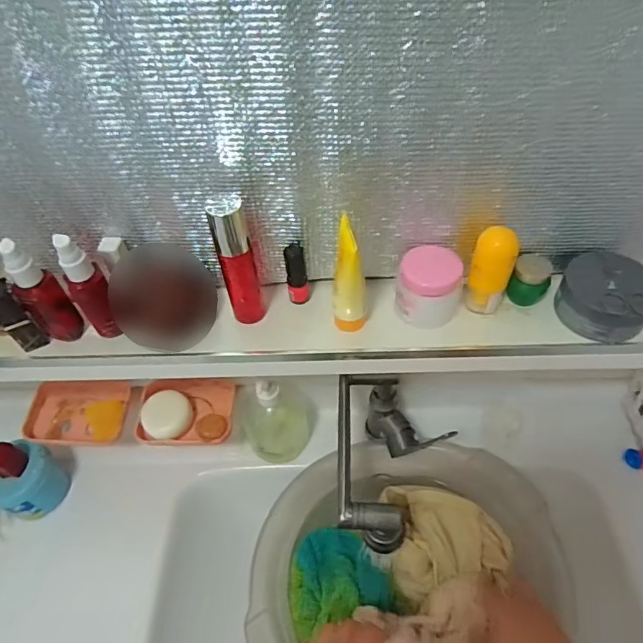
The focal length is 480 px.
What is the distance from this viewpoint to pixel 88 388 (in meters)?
0.682

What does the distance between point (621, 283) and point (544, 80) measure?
0.652 feet

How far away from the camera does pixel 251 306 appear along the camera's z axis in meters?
0.468

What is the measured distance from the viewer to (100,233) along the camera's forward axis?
0.454 metres

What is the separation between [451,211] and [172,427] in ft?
1.375

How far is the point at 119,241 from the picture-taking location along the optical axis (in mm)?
460

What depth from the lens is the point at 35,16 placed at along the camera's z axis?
1.052 feet

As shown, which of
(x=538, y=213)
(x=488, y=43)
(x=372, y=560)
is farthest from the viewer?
(x=372, y=560)

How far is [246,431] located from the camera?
65.8 cm

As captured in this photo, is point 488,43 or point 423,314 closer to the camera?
point 488,43

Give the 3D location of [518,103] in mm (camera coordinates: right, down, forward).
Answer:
(147, -163, 359)

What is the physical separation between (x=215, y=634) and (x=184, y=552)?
0.401ft

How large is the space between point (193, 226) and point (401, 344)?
0.243 meters

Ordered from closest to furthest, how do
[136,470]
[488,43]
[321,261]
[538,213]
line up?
1. [488,43]
2. [538,213]
3. [321,261]
4. [136,470]

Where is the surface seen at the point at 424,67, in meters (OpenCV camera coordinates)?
(0.074, -0.182, 0.345)

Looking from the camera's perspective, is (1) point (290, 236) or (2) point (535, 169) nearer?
(2) point (535, 169)

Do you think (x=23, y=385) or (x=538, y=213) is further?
(x=23, y=385)

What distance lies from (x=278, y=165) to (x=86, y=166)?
0.515 feet

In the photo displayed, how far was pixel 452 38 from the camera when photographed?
1.086ft

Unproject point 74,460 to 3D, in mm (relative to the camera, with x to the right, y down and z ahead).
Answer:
(-347, 196, 676)

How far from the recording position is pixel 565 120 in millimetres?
369

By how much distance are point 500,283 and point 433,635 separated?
0.378m

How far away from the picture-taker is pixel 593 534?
0.622 metres
